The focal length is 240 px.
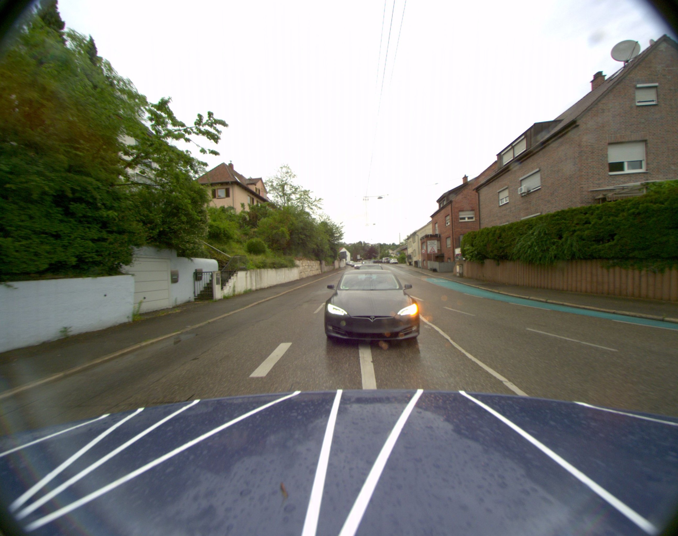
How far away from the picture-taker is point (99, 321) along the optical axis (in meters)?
6.54

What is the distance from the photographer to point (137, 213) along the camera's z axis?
28.7 feet

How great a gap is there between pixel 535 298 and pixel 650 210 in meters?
4.75

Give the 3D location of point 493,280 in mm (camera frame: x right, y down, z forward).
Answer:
(10707, 702, 16668)

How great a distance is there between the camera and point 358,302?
5031mm

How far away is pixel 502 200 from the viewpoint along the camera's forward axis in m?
19.7

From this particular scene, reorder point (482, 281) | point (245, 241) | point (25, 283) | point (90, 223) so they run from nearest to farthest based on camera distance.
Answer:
point (25, 283), point (90, 223), point (482, 281), point (245, 241)

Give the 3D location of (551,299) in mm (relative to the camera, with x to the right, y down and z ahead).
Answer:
(9376, 1270, 10600)

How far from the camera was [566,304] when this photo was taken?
952 centimetres

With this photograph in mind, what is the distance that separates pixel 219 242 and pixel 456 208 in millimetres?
26024

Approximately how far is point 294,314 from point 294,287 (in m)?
10.2

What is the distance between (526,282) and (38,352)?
19368mm

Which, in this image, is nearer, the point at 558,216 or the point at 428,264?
the point at 558,216

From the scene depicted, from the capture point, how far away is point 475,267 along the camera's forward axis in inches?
751

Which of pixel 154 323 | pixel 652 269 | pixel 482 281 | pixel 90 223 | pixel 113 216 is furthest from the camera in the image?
pixel 482 281

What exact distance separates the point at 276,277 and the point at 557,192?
19416mm

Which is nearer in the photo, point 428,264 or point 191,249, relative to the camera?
point 191,249

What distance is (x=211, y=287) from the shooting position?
12.5 metres

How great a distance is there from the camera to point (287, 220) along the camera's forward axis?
24314 mm

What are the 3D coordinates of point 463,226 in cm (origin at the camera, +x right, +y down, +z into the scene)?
(1476, -530, 2864)

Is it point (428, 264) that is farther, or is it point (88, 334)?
point (428, 264)

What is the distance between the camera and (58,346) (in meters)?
5.56

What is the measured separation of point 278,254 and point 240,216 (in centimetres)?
608
